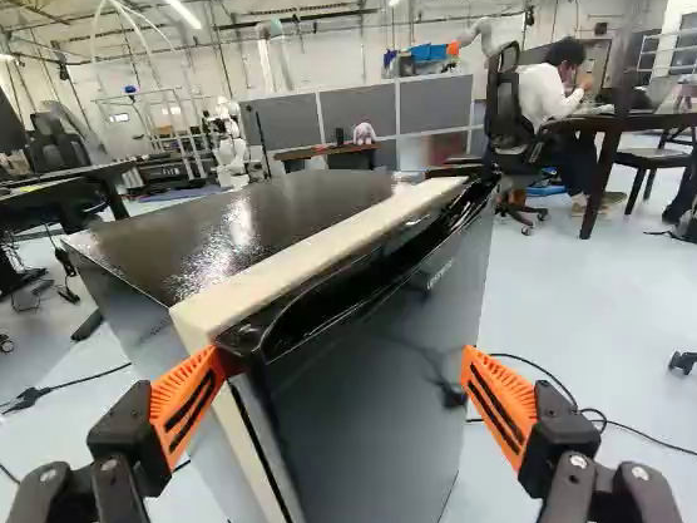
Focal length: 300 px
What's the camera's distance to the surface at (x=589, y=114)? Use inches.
78.8 inches
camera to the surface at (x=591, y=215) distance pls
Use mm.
2049 millimeters
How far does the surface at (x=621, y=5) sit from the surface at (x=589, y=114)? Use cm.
680.7 centimeters
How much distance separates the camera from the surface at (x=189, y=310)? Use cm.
18.2 centimeters
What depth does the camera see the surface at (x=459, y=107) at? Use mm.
3658 millimeters
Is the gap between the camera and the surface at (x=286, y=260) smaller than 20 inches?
Yes
